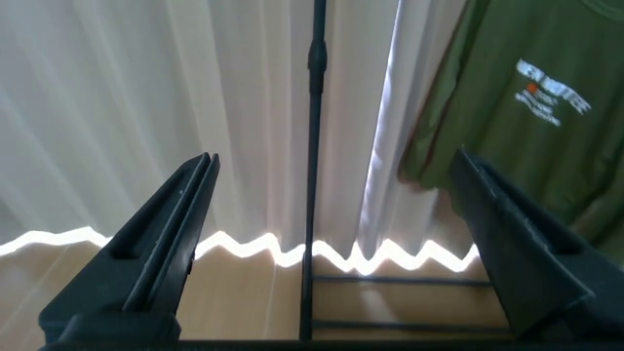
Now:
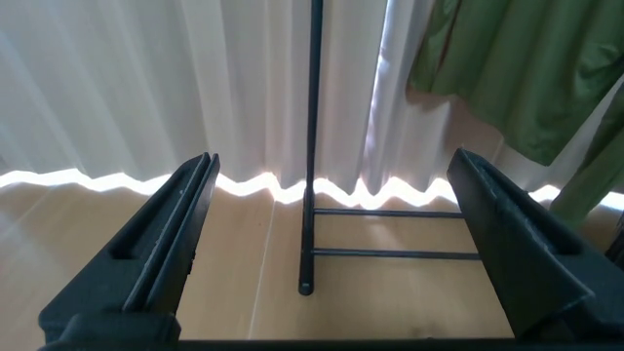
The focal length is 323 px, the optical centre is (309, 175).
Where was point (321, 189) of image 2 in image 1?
[319, 251]
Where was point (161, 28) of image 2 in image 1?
[171, 127]
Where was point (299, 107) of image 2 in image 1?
[298, 188]
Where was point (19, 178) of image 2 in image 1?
[34, 239]
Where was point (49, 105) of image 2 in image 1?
[67, 181]
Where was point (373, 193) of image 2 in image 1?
[368, 258]
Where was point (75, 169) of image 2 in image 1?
[88, 227]
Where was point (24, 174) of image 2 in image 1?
[41, 234]
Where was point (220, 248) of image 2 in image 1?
[225, 314]
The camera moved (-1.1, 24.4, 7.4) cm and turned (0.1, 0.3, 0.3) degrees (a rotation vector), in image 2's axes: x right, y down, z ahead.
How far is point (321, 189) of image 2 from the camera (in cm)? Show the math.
Same point in image 1: (319, 251)
Lens distortion: small
With the camera's turn undone = (319, 251) rotated by (-0.1, -0.3, -0.3) degrees = (318, 252)
Parallax in y = 252 - 189 = 63 px
Pixels from centre = 252 - 175 = 77 px
Depth = (focal length × move down - pixels from centre × move ahead) / parallax = (323 × 24.4 - 77 × 7.4) / 63 = (7881.2 - 569.8) / 63 = 7311.4 / 63 = 116.1 cm
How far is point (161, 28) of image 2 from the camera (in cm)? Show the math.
Same point in image 1: (171, 127)
Lens distortion: small
With the camera's turn undone = (171, 127) rotated by (-0.1, -0.3, -0.3) degrees = (169, 128)
Parallax in y = 128 - 28 = 100 px
Pixels from centre = 128 - 175 = -47 px
Depth = (focal length × move down - pixels from centre × move ahead) / parallax = (323 × 24.4 - (-47) × 7.4) / 100 = (7881.2 - (-347.8)) / 100 = 8229 / 100 = 82.3 cm
